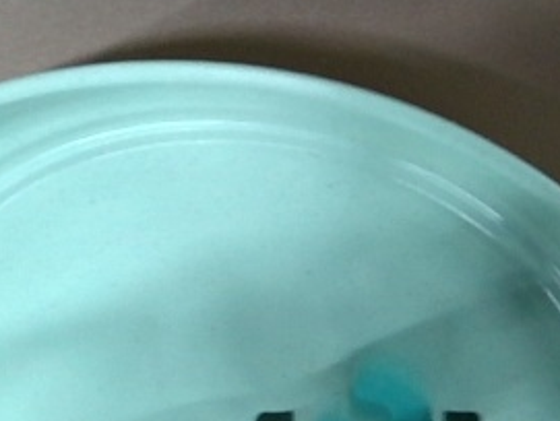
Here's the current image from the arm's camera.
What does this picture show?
It shows a close-up of part of a pale mint-green plate on a brown surface, with a blurry teal shape and two small dark shapes at the bottom edge.

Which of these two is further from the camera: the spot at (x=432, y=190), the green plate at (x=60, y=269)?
The green plate at (x=60, y=269)

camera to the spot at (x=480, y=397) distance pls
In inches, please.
Around 6.2 inches

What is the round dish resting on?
A brownish surface.

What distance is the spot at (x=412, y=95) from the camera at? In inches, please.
Around 5.6 inches

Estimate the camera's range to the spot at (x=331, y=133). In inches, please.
Around 5.4 inches

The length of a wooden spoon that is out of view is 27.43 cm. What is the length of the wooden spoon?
27.43 cm

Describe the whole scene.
A pale mint-green, glossy round plate with a raised rim fills most of the view, resting on a plain brownish surface. Soft shadows fall across the plate and along its outer edge. At the bottom edge there is a blurry teal shape with a small dark shape on either side of it.

